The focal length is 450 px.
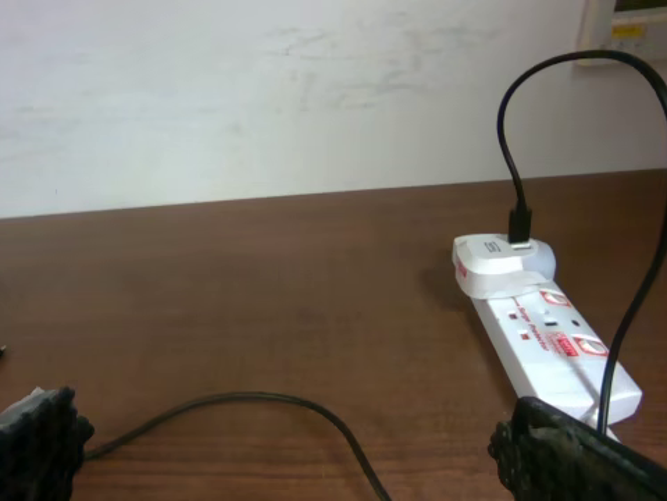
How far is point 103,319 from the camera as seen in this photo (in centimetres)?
40.0

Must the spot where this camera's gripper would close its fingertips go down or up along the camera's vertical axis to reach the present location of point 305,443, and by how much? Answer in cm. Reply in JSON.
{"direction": "down", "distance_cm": 8.7}

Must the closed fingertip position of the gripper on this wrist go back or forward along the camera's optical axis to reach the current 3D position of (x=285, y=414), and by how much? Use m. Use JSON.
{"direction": "forward", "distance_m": 0.208}

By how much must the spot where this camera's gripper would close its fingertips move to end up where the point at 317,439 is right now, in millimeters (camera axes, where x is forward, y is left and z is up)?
(191, 2, -85)

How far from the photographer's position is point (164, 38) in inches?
20.16

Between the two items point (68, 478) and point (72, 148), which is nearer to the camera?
point (68, 478)

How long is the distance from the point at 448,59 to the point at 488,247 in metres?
0.29

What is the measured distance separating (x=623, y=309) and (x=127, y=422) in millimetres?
394

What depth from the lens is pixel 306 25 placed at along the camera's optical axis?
0.52 metres

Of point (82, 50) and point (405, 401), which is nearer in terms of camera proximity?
point (405, 401)

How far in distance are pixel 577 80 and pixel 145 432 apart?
23.68 inches

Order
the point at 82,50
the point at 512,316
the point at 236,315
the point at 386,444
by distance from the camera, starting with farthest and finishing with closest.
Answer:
the point at 82,50
the point at 236,315
the point at 512,316
the point at 386,444

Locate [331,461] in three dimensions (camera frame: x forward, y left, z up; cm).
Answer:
(27.2, 0.2, -12.7)

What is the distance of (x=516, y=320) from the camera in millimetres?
341

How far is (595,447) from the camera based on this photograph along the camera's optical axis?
72 millimetres

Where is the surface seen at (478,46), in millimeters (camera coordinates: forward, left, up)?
(542, -170, 240)

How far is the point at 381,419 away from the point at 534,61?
1.545 ft

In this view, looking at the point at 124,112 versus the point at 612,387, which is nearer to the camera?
the point at 612,387

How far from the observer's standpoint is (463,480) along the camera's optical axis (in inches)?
10.27

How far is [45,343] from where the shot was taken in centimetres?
37.3

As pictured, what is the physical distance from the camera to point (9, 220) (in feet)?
1.97

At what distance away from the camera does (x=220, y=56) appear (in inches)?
20.75

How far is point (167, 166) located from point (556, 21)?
50.4 cm

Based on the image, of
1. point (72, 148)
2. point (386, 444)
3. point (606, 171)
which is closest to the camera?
point (386, 444)

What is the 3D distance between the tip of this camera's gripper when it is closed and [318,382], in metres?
0.24

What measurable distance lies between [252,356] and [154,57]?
1.274ft

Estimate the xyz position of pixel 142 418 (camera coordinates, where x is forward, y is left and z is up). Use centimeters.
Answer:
(30.1, 13.2, -11.6)
